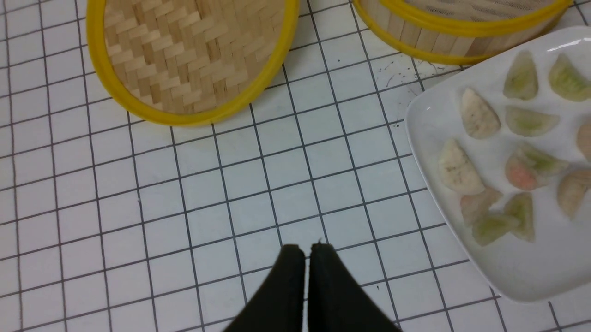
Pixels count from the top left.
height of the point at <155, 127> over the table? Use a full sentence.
Measured up from the table, the point at <155, 127> is at 0.0 inches.
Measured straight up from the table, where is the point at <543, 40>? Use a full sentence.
Relative to the table, the height of the point at <543, 40> is 0.9 inches.
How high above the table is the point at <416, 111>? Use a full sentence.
The point at <416, 111> is 0.8 inches above the table.
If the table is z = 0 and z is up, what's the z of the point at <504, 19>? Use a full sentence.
The point at <504, 19> is 2.6 inches above the table.
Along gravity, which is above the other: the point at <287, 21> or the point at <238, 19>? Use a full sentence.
Of the point at <287, 21> and the point at <238, 19>, the point at <287, 21> is higher.
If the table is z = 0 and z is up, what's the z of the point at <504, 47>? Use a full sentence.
Relative to the table, the height of the point at <504, 47> is 0.9 inches.
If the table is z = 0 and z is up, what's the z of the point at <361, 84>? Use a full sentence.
Relative to the table, the height of the point at <361, 84> is 0.0 inches.
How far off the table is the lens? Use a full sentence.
The camera is 17.2 inches above the table.
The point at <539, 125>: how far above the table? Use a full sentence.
Measured up from the table, the point at <539, 125> is at 0.7 inches.
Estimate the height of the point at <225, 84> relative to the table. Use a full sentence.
The point at <225, 84> is 1.0 inches above the table.
